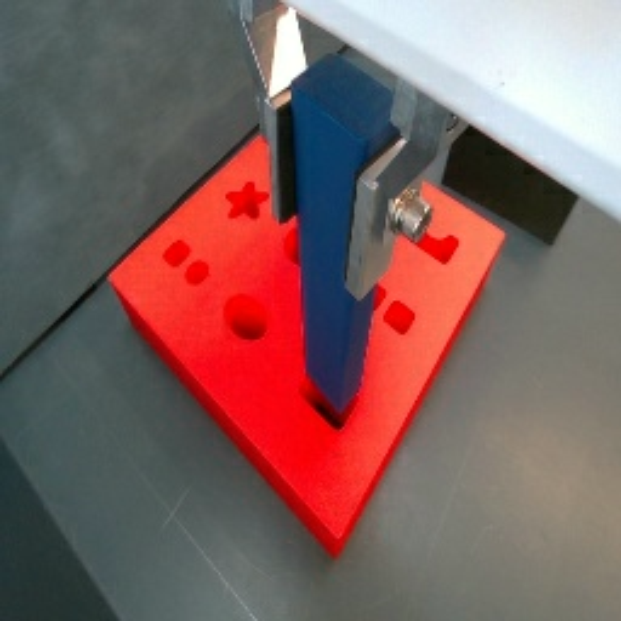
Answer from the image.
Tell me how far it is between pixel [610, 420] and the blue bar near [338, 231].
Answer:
That's roughly 278 mm.
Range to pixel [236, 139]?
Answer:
Maybe 438 mm.
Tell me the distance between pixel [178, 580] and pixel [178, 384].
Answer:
Approximately 111 mm.
